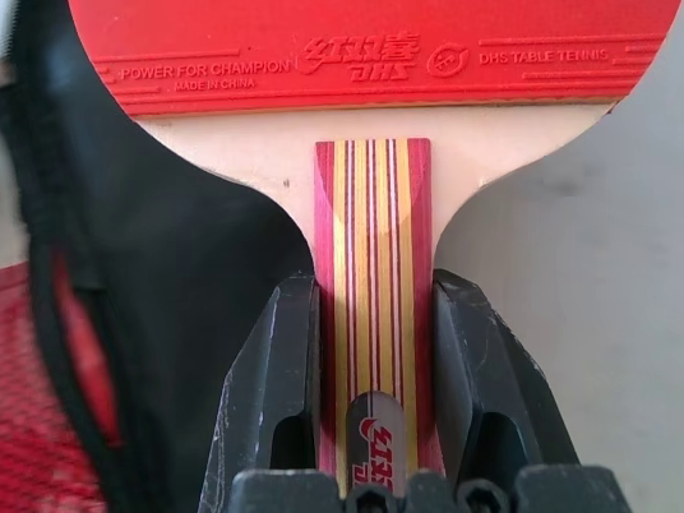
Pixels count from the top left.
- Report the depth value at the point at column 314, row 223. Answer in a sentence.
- It's roughly 10.7 centimeters from the lens.
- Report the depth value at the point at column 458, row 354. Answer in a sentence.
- It's roughly 8.8 centimeters from the lens.
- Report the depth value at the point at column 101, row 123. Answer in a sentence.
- It's roughly 20.6 centimeters from the lens.
